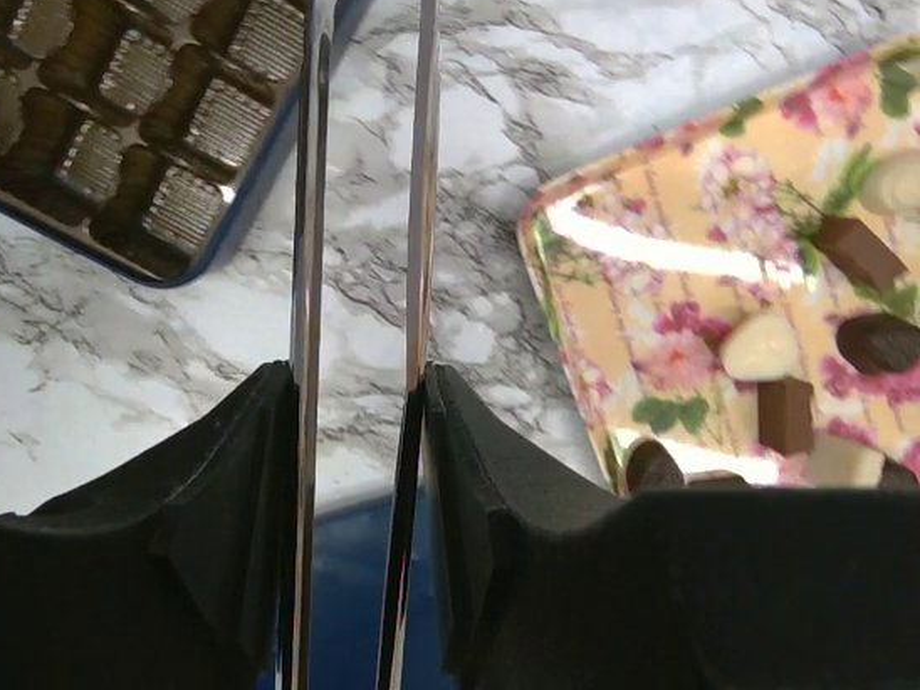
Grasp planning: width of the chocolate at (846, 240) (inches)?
0.8 inches
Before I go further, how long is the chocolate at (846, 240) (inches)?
1.6 inches
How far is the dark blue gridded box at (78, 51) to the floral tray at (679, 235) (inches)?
10.8 inches
